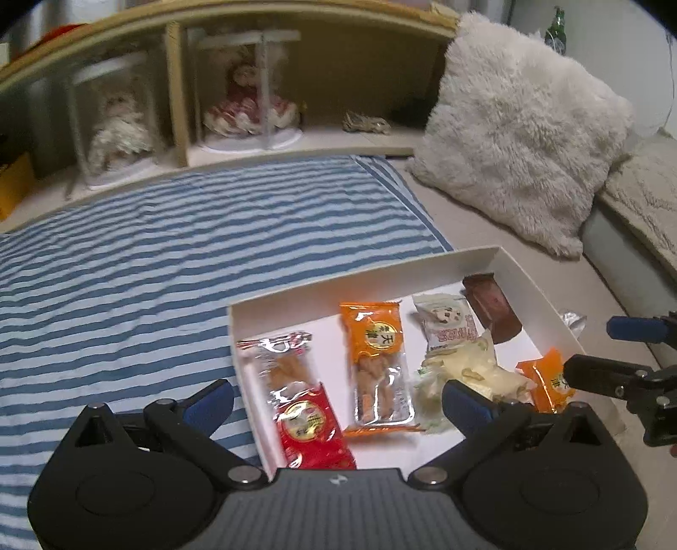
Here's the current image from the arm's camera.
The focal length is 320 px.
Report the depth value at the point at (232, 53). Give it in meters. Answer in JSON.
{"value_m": 0.397}
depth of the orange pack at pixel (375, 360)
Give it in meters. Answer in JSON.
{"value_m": 0.269}
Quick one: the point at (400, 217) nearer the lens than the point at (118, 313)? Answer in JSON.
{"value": false}
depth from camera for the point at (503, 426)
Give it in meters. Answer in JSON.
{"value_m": 0.079}
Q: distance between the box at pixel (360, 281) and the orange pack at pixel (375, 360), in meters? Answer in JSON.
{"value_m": 0.083}
